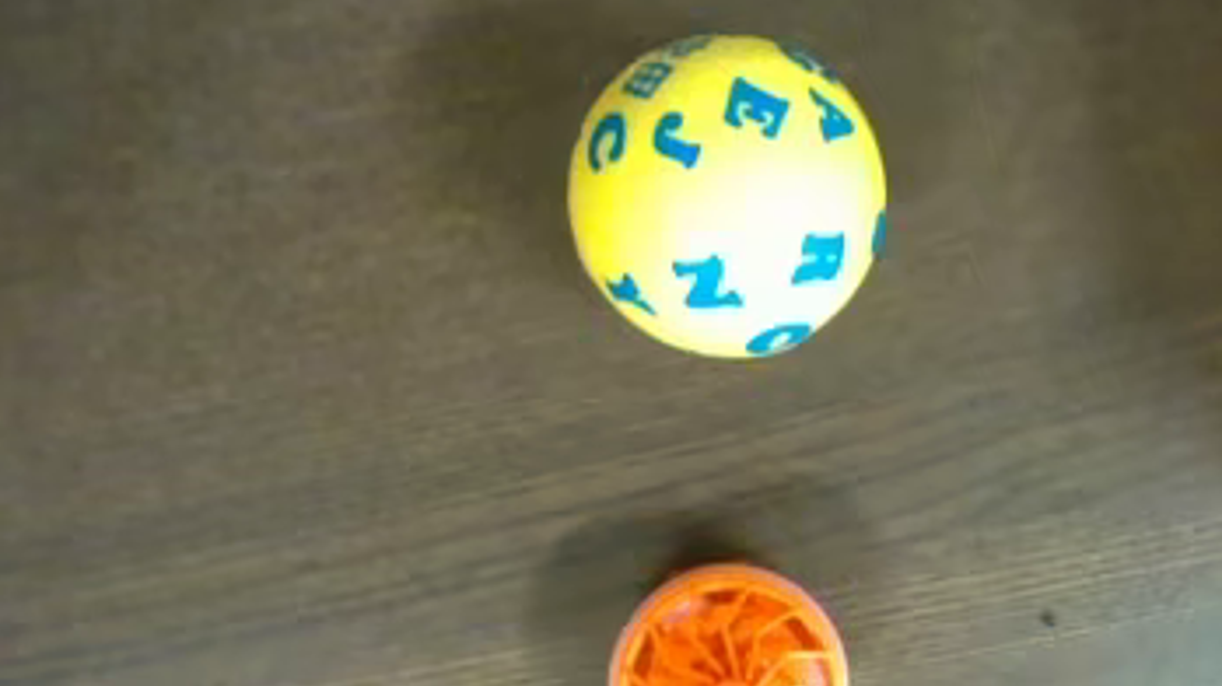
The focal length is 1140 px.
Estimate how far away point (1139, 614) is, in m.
0.27
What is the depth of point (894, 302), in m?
0.28
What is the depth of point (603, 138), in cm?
22.1
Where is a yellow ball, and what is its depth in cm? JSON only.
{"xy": [726, 176], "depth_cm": 21.0}
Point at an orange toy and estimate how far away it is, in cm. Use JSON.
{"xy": [726, 684], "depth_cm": 24.0}
